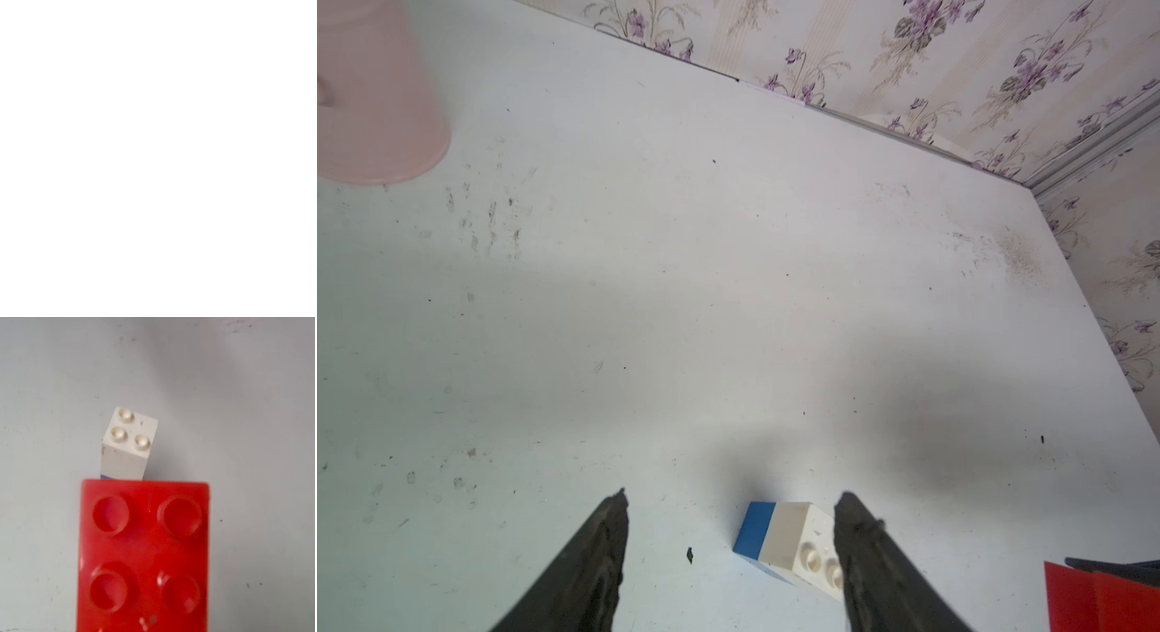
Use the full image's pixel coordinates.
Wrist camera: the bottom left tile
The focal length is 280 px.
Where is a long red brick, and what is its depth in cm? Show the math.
Position in the image: (144, 579)
Endpoints: (77, 607), (206, 610)
Apparent size = √((206 − 77)² + (610 − 607)²) = 129 px
Actual size ≈ 3.0 cm
Distance from the camera = focal length × actual size ÷ apparent size = 280 × 3.0 ÷ 129 = 6.5 cm
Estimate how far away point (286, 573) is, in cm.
23.9
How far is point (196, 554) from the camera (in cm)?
6.7
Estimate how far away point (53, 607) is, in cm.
20.5
